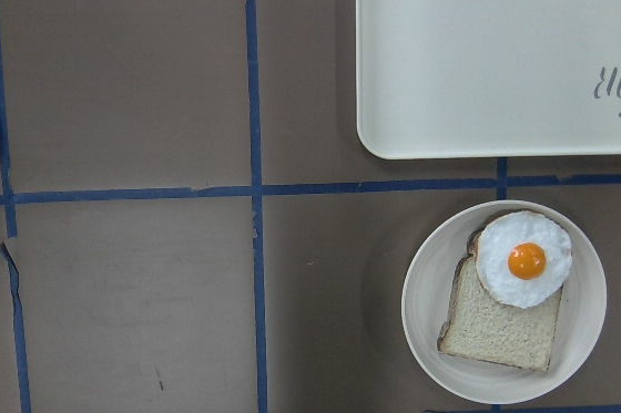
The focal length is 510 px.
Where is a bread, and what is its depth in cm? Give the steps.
Position in the image: (485, 330)
Opposite edges: (450, 301), (554, 329)
Apparent size = √((554 - 450)² + (329 - 301)²) = 108 px
Real size ≈ 10.7 cm
Depth = focal length · real size / apparent size = 510 · 10.7 / 108 = 50.5 cm
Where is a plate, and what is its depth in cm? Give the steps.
Position in the image: (475, 380)
Opposite edges: (504, 200), (504, 403)
Apparent size = 403 - 200 = 203 px
Real size ≈ 20.1 cm
Depth = focal length · real size / apparent size = 510 · 20.1 / 203 = 50.5 cm
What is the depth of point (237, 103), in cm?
49.7
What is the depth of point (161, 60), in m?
0.492
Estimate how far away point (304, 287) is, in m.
0.517
